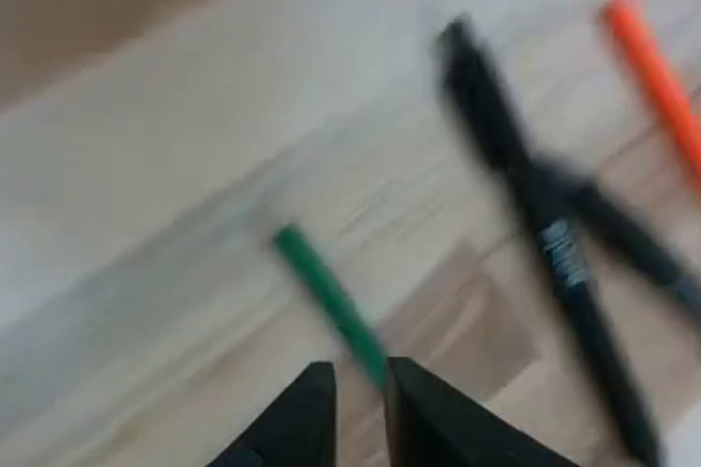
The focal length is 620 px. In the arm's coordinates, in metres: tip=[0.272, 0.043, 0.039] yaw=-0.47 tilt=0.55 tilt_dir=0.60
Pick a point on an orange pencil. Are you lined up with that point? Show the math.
Orange pencil: at (629, 29)
Where the gripper would land: (284, 378)
Gap right in the picture ≈ 0.108 m
Gap up in the picture ≈ 0.107 m
Picture right, in the arm's axes = (cos(yaw), sin(yaw)) = (cos(-0.47), sin(-0.47)) = (0.892, -0.453)
Picture up, in the arm's axes = (-sin(yaw), cos(yaw)) = (0.453, 0.892)
Move = gap right · picture right + gap up · picture up = 0.108 · (0.892, -0.453) + 0.107 · (0.453, 0.892) = (0.145, 0.047) m
Goal = tip + move = (0.272, 0.043) + (0.145, 0.047) = (0.417, 0.090) m
Distance to move = √(0.145² + 0.047²) = 0.152 m
Lined up (within 0.02 m)? 0.152 ≥ 0.02, so no
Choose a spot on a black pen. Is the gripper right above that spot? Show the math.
Black pen: at (473, 84)
Where the gripper would land: (284, 378)
Gap right in the picture ≈ 0.052 m
Gap up in the picture ≈ 0.081 m
Picture right, in the arm's axes = (cos(yaw), sin(yaw)) = (cos(-0.47), sin(-0.47)) = (0.892, -0.453)
Picture up, in the arm's axes = (-sin(yaw), cos(yaw)) = (0.453, 0.892)
Move = gap right · picture right + gap up · picture up = 0.052 · (0.892, -0.453) + 0.081 · (0.453, 0.892) = (0.083, 0.049) m
Goal = tip + move = (0.272, 0.043) + (0.083, 0.049) = (0.355, 0.092) m
Distance to move = √(0.083² + 0.049²) = 0.096 m
Lined up (within 0.02 m)? 0.096 ≥ 0.02, so no
